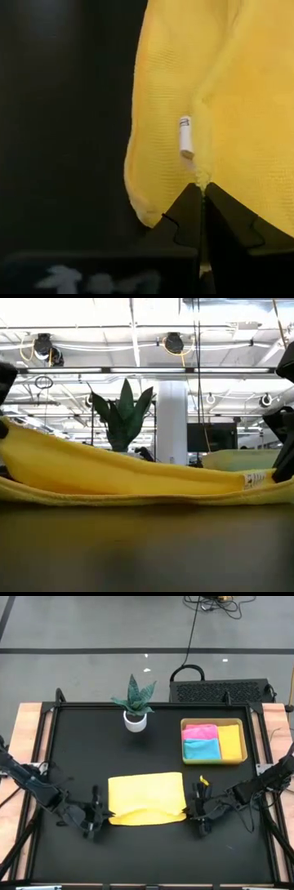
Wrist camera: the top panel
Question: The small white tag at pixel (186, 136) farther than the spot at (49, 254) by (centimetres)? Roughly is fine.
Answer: Around 9 cm deeper.

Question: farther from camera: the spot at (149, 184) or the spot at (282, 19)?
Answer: The spot at (282, 19) lies farther out.

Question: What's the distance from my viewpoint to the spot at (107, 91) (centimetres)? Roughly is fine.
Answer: The spot at (107, 91) sits about 16 cm away.

